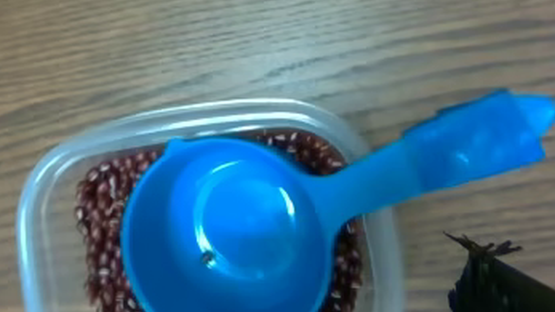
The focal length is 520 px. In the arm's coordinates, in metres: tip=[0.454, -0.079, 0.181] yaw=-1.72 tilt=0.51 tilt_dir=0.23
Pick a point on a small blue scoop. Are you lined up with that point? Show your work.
Small blue scoop: pixel (235, 220)
Where the gripper would land: (270, 183)
Offset right in the image ≈ -0.016 m
Offset up in the image ≈ -0.018 m
Image right, in the arm's axes = (cos(yaw), sin(yaw)) = (cos(-1.72), sin(-1.72)) = (-0.149, -0.989)
Image up, in the arm's axes = (-sin(yaw), cos(yaw)) = (0.989, -0.149)
Move = offset right * image right + offset up * image up = -0.016 * (-0.149, -0.989) + (-0.018) * (0.989, -0.149) = (-0.015, 0.019) m
Target = tip + move = (0.454, -0.079) + (-0.015, 0.019) = (0.439, -0.060) m
Distance to move = sqrt((-0.015)^2 + 0.019^2) = 0.024 m
Lined up (within 0.02 m)? 0.024 >= 0.02, so no
